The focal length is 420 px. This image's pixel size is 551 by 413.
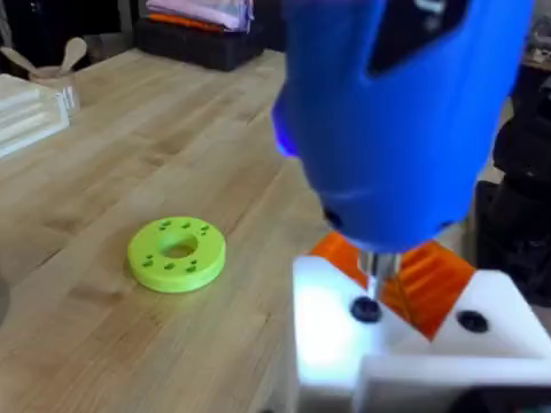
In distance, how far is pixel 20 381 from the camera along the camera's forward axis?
292mm

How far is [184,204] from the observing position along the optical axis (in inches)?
18.74

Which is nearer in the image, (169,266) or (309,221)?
(169,266)

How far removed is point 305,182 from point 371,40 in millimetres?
466

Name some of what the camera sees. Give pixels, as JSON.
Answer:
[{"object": "white holder", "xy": [412, 343]}, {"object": "dark screw", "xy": [364, 309]}]

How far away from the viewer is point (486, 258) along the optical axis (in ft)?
1.434

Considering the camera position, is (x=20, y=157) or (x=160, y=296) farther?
(x=20, y=157)

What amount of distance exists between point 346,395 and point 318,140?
5.4cm

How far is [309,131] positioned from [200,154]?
0.501m

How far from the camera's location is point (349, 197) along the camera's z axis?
0.091 m

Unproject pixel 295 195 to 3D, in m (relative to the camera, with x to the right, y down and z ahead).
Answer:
(0.025, -0.013, 0.511)

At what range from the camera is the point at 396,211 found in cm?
8.9

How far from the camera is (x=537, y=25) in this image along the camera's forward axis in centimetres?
208.6

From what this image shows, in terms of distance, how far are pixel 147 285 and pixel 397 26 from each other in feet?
1.122

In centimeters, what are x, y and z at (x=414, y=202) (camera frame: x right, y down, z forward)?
(2.9, -0.1, 8.7)

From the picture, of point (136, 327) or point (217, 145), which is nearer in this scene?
point (136, 327)

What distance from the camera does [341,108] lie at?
78mm

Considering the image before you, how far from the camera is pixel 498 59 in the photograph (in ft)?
0.240
